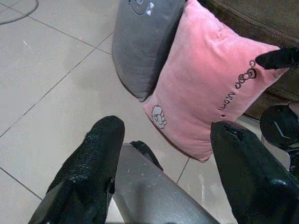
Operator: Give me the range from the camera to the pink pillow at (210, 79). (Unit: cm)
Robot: roughly 42.2 centimetres
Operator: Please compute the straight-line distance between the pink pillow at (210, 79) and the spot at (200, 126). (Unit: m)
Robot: roughly 0.146 metres
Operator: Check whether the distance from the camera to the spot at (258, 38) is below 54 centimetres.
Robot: yes
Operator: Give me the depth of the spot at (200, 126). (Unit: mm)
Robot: roughly 516 millimetres
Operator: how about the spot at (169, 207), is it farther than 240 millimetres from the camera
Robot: no
